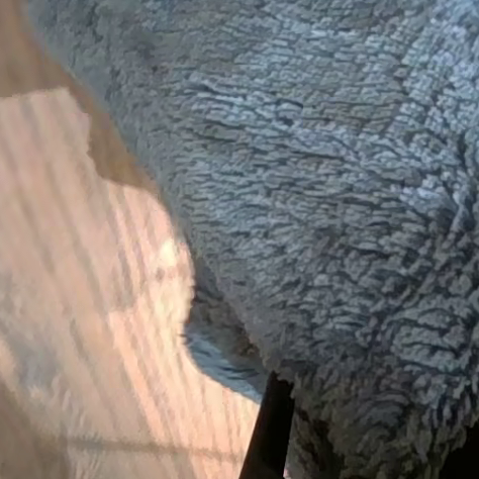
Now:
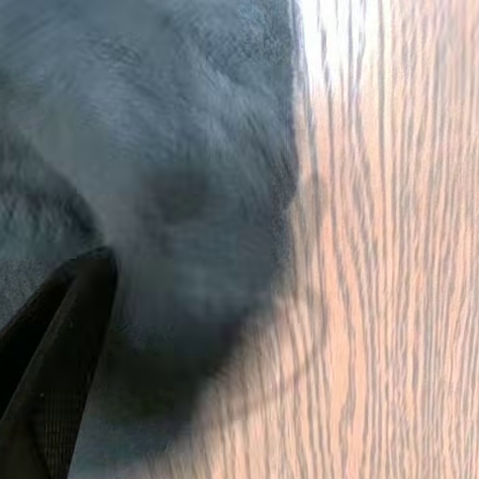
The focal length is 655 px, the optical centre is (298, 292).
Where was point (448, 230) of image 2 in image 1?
out of view
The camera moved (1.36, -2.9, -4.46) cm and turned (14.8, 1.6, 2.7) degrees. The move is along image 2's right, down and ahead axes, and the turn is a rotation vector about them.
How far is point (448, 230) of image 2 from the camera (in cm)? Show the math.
Same point in image 1: out of view, so can't triangulate
Estimated depth ≈ 29.4 cm
